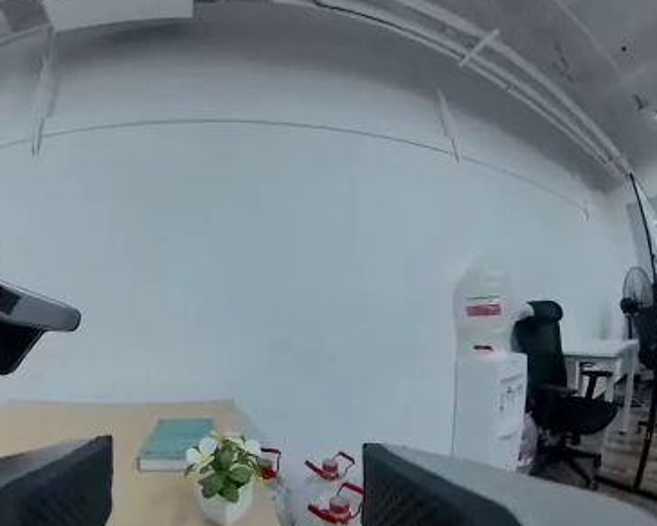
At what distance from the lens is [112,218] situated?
0.941 m

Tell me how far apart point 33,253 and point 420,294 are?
1904mm

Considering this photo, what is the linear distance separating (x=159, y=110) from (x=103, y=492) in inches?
62.61

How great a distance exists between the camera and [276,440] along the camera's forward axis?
1.000m

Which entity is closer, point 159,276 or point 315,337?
point 159,276

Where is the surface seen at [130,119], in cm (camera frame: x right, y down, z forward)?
(-90.9, -77.7, 108.3)

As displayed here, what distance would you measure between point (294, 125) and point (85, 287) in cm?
129.1

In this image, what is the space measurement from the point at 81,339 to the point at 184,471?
82.0 centimetres

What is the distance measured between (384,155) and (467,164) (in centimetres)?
71.4

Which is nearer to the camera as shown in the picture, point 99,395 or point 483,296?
point 99,395

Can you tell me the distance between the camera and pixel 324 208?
1.356 meters

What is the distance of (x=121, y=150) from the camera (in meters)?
1.029

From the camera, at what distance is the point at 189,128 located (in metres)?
1.189

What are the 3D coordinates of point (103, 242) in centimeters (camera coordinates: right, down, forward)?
(-92.4, -13.1, 90.1)

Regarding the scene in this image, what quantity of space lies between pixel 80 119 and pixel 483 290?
2.265 meters

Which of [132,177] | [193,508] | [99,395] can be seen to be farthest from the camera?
[132,177]

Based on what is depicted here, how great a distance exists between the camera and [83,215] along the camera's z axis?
2.918 feet

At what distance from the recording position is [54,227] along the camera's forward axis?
2.690 feet

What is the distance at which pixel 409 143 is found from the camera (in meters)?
1.726

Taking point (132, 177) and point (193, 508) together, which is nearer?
point (193, 508)

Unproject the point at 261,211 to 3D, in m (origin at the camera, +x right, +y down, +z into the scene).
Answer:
(-0.289, -0.237, 1.220)

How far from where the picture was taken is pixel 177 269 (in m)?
1.005

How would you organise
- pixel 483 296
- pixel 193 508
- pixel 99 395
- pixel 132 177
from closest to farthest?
pixel 193 508 < pixel 99 395 < pixel 132 177 < pixel 483 296
